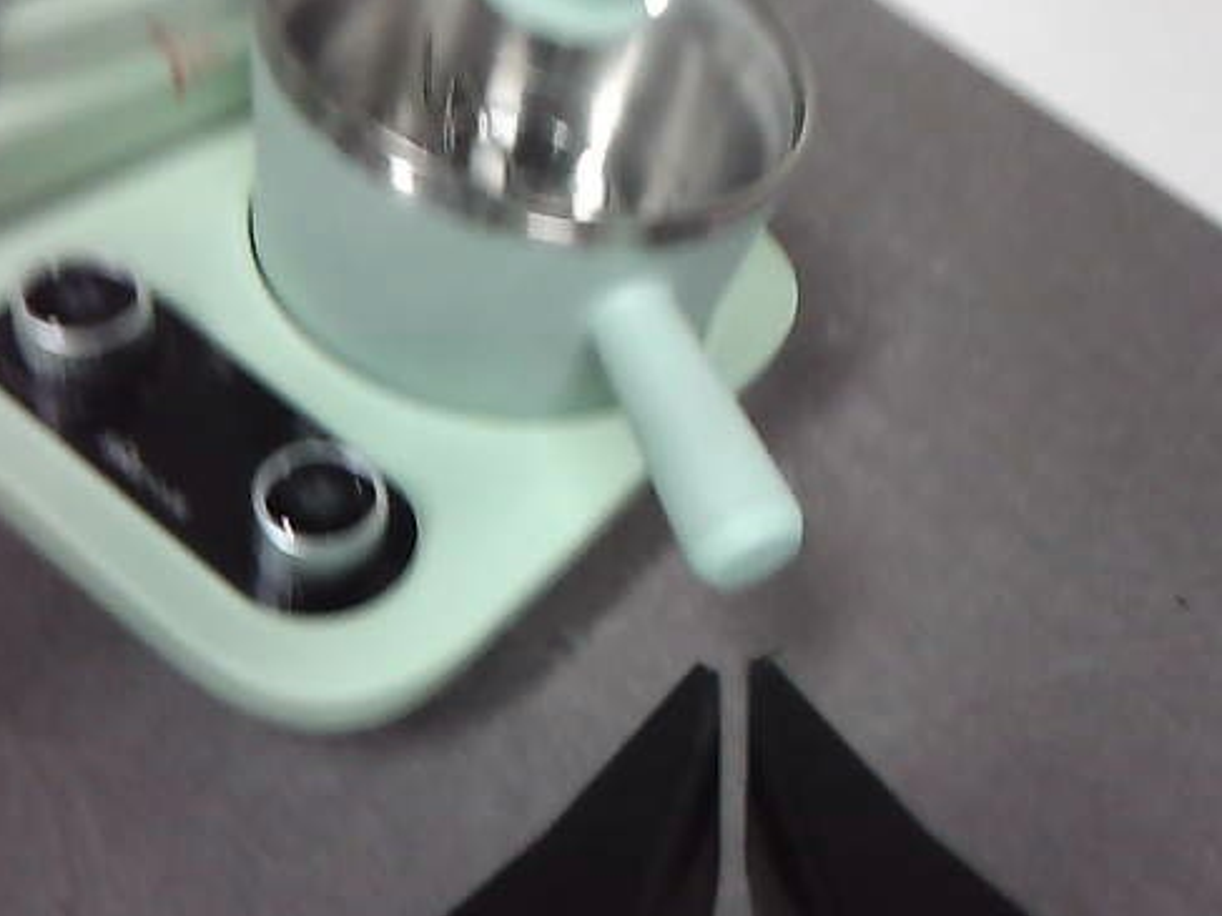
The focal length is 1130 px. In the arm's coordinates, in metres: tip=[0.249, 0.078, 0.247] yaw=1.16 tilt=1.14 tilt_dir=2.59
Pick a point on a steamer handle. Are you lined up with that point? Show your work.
Steamer handle: pixel (696, 435)
Spot straight below the gripper: below the picture
Error right in the picture: about 0.022 m
Error up in the picture: about 0.133 m
Picture right, in the arm's axes = (cos(yaw), sin(yaw)) = (cos(1.16), sin(1.16)) = (0.399, 0.917)
Picture up, in the arm's axes = (-sin(yaw), cos(yaw)) = (-0.917, 0.399)
Move = error right * picture right + error up * picture up = 0.022 * (0.399, 0.917) + 0.133 * (-0.917, 0.399) = (-0.113, 0.073) m
New position = tip + move = (0.249, 0.078) + (-0.113, 0.073) = (0.136, 0.151) m
Length of the move = sqrt((-0.113)^2 + 0.073^2) = 0.135 m
Lined up (within 0.02 m)? 0.135 >= 0.02, so no
